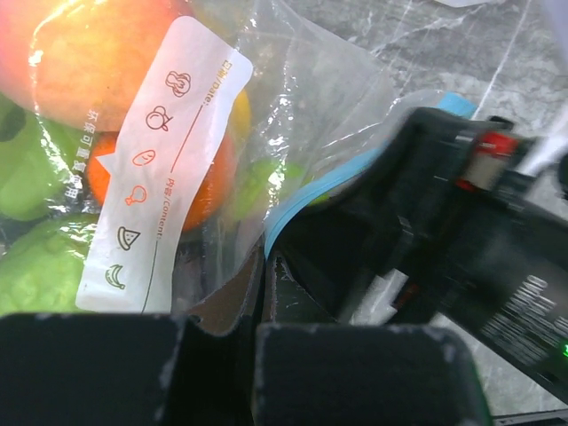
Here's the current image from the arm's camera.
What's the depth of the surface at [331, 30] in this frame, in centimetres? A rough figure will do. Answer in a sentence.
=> The z-distance from the camera to the surface at [331, 30] is 25 cm.
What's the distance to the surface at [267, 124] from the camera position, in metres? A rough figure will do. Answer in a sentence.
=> The surface at [267, 124] is at a depth of 0.24 m.
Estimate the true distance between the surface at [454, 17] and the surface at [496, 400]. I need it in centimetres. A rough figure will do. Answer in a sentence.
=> The segment joining the surface at [454, 17] and the surface at [496, 400] has a length of 37 cm.
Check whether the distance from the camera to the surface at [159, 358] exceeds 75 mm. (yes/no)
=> no
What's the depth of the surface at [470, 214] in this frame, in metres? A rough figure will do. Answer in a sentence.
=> The surface at [470, 214] sits 0.12 m from the camera.
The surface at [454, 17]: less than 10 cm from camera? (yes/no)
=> no
